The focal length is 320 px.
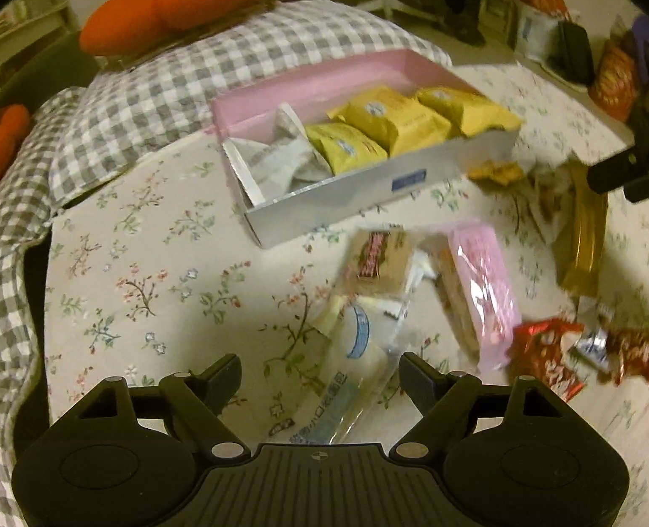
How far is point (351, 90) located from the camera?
34.5 cm

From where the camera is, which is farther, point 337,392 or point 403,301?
point 403,301

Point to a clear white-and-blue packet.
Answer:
[354,362]

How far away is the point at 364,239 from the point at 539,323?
12.6 cm

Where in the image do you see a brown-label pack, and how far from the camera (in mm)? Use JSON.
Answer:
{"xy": [375, 262], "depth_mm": 185}

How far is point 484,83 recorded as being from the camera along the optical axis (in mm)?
354

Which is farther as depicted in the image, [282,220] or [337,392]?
[282,220]

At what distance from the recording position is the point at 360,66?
1.097ft

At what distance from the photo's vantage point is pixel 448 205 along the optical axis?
0.24 metres

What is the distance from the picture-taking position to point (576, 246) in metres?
0.17

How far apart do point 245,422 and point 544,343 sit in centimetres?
18.9

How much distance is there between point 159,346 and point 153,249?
92 mm

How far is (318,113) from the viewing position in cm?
32.4

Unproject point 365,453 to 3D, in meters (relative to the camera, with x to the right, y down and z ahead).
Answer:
(0.009, 0.040, 0.058)

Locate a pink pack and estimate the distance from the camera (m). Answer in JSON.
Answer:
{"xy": [480, 286], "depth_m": 0.172}

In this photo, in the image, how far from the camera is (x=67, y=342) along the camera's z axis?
0.679 feet

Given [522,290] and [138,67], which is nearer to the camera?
[522,290]

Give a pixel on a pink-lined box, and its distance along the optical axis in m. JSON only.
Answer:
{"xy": [303, 97], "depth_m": 0.341}

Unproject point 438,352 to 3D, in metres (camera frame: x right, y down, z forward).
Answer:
(0.072, 0.056, 0.186)

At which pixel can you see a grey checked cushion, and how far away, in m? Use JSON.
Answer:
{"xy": [151, 84], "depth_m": 0.301}

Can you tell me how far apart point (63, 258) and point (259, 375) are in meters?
0.27

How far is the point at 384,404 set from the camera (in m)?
0.17
